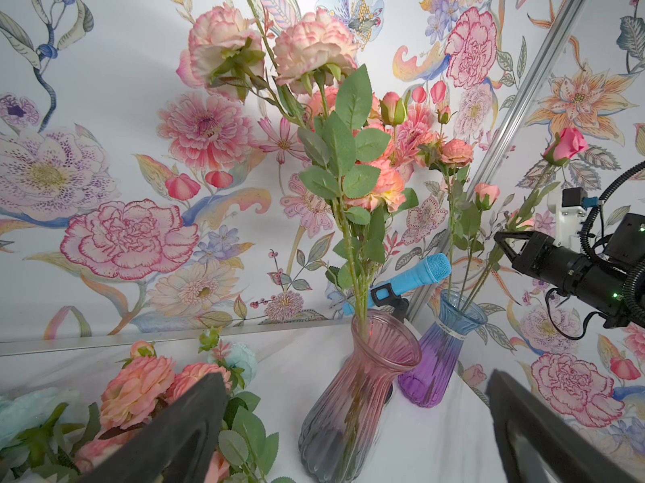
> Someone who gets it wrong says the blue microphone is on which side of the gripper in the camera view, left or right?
Left
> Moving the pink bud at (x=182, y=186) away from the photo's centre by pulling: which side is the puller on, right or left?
Left
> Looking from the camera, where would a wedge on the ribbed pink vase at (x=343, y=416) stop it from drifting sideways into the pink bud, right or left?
Left
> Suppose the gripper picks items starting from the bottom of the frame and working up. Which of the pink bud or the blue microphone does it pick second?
The pink bud
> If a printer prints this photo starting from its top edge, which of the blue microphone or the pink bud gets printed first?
The pink bud
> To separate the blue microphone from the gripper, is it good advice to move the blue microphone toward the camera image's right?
Yes
